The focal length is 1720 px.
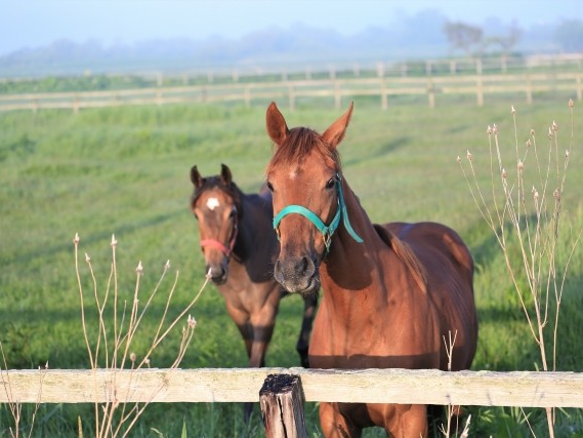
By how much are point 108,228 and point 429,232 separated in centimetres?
1746

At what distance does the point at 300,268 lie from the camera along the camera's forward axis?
7.25 meters

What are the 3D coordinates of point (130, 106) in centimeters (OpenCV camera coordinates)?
(-607, -425, 6493)

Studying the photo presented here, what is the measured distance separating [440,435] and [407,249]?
2112 millimetres

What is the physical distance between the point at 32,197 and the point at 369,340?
27.7m

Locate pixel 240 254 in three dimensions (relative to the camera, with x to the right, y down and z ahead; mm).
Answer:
(-464, 325, 15596)

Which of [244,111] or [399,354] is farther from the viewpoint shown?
[244,111]

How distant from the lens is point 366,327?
8487 millimetres

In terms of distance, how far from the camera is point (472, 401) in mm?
6601

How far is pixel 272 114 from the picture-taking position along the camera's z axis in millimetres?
8298

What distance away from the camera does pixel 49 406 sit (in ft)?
43.8

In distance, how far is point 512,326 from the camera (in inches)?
631

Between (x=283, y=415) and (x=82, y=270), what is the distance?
55.3 ft

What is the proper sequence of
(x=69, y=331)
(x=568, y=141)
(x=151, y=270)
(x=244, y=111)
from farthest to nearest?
(x=244, y=111)
(x=568, y=141)
(x=151, y=270)
(x=69, y=331)

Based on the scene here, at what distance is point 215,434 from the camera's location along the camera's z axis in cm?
1262

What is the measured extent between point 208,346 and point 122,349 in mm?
872

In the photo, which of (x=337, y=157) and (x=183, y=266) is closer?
(x=337, y=157)

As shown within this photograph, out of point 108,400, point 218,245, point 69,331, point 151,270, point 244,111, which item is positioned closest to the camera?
point 108,400

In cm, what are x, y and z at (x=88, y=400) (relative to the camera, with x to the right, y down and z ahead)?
(-86, 77, 732)

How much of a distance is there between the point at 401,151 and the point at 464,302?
36.2 metres

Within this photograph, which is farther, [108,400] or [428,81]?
[428,81]

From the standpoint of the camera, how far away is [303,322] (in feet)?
53.4

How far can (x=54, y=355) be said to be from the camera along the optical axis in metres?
16.9
